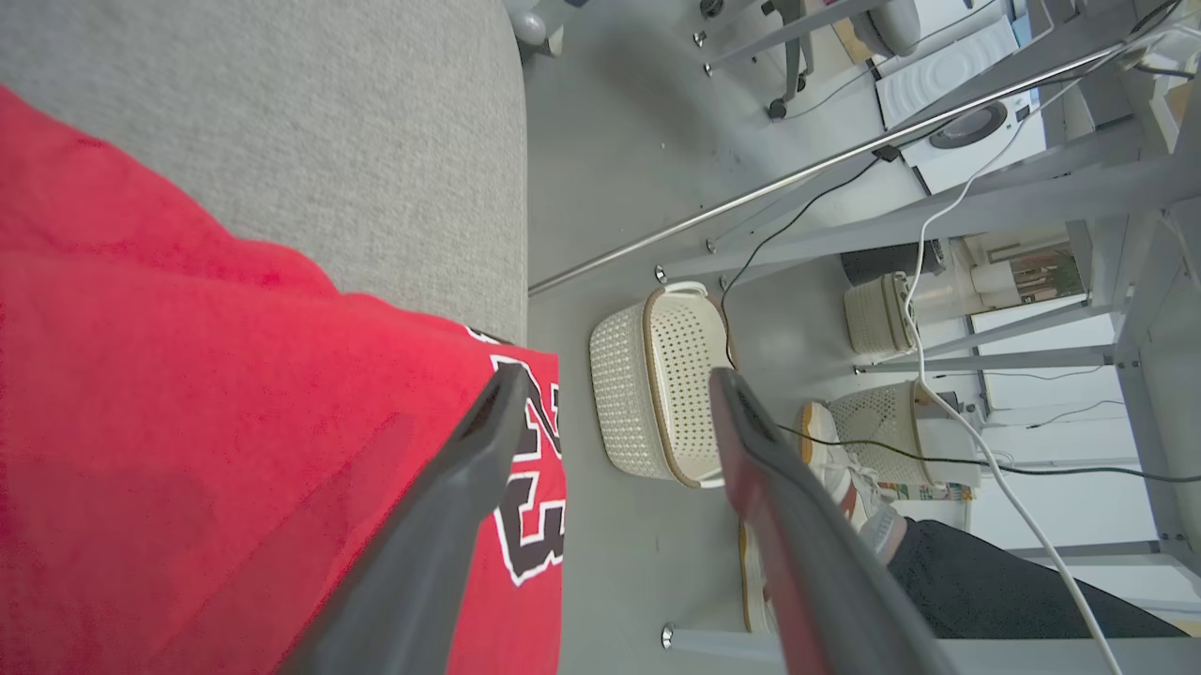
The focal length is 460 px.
line length the wicker basket @ (882, 334) to the fabric @ (323, 113)	2089 millimeters
object length the wicker basket @ (882, 334)	308 millimeters
the wicker basket @ (882, 334) z-depth	1846 millimeters
